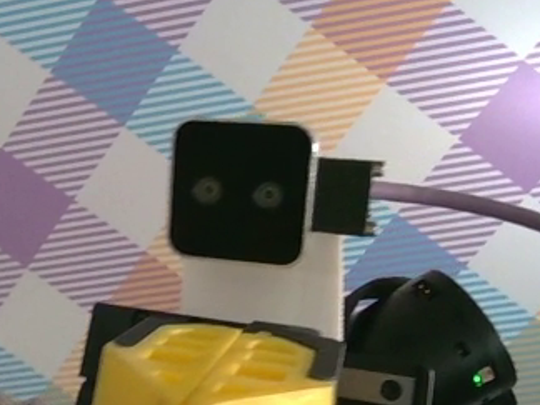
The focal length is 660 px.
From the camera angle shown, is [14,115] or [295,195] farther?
[14,115]

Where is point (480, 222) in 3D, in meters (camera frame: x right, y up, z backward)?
(0.201, -0.021, -0.678)

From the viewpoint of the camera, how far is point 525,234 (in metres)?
0.684

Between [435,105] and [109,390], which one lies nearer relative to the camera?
[109,390]

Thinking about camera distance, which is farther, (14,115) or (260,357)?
(14,115)

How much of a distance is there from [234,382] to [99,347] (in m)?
0.077

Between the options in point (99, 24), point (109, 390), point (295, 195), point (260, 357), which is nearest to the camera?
point (109, 390)

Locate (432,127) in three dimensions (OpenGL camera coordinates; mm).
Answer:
(149, 69, -660)

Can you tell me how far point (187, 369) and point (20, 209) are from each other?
0.554 meters

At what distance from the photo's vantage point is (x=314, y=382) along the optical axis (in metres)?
0.131

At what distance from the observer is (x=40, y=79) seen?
617 millimetres

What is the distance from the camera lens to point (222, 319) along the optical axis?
0.197m

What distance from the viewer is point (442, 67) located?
65.2 centimetres

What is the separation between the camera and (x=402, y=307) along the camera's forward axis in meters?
0.268

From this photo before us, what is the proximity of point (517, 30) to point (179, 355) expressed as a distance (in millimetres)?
597

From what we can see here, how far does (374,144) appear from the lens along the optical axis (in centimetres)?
65.6

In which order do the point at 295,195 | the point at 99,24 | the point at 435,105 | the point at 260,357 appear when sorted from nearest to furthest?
the point at 260,357 < the point at 295,195 < the point at 99,24 < the point at 435,105

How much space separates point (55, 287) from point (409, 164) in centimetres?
37.0

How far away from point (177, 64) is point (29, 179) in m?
0.184

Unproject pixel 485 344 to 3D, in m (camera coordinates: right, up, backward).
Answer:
(0.082, -0.055, -0.266)

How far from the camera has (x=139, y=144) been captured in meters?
0.635

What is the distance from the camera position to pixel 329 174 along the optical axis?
0.198m

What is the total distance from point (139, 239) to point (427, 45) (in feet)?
1.067
